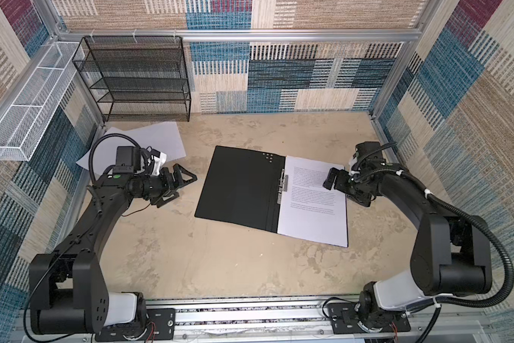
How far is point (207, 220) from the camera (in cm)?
91.9
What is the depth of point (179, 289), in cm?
80.7
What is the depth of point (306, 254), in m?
0.87
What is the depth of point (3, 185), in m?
0.73
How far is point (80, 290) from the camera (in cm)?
41.8
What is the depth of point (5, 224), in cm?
73.6
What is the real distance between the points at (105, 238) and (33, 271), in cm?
11.8
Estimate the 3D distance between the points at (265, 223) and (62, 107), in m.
0.80
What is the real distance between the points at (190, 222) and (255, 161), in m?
0.33
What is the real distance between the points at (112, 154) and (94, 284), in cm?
40.2
